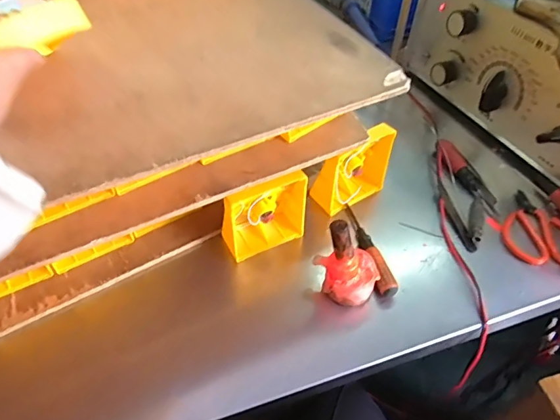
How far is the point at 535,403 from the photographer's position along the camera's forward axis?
1.622ft

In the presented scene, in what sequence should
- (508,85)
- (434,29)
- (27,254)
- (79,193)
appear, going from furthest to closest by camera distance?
(434,29) → (508,85) → (27,254) → (79,193)

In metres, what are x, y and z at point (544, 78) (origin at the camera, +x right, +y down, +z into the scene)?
(0.310, -0.154, 0.514)

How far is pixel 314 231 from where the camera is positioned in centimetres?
51.9

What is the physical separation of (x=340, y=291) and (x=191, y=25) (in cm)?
28.0

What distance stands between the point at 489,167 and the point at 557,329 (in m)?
0.224

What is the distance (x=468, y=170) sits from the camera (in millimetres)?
544

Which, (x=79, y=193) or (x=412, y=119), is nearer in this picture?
(x=79, y=193)

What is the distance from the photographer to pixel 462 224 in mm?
493

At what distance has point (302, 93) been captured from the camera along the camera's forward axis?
323mm

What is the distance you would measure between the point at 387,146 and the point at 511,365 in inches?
15.58

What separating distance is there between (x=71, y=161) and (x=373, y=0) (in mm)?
690

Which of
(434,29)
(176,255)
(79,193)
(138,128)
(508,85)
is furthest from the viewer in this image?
(434,29)

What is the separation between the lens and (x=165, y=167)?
270 millimetres

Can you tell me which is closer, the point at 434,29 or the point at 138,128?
the point at 138,128

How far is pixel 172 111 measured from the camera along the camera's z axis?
1.012 ft

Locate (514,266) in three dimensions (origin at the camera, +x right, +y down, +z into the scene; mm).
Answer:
(250, 60, 464)

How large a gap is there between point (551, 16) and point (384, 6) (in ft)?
1.103

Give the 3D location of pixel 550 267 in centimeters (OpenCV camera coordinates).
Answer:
(29.0, 6.2, 46.8)

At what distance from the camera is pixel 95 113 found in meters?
0.303

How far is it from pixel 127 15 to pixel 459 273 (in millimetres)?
414

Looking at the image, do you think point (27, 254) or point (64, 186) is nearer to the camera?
point (64, 186)

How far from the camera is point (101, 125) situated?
29.4 cm
